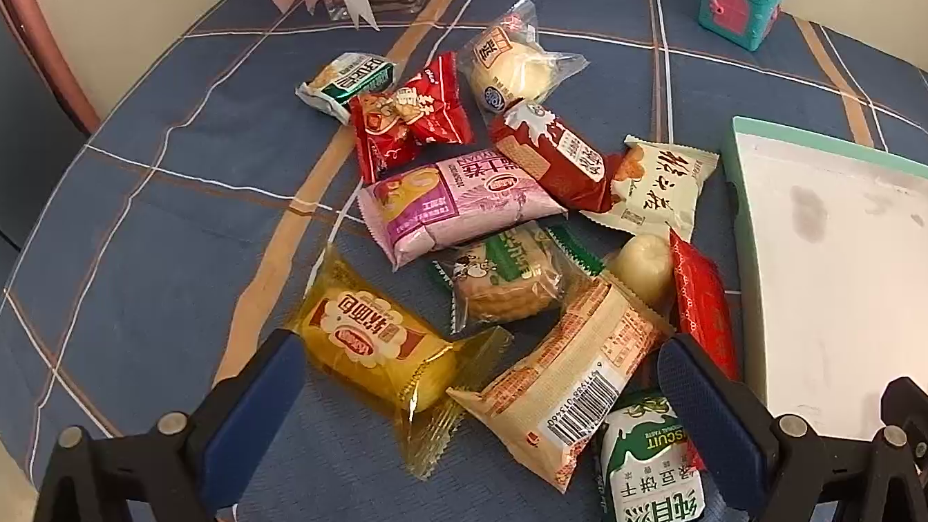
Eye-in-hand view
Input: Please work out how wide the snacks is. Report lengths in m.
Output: 0.05
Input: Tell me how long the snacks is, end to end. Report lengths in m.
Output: 0.09
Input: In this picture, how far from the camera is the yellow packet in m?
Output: 0.17
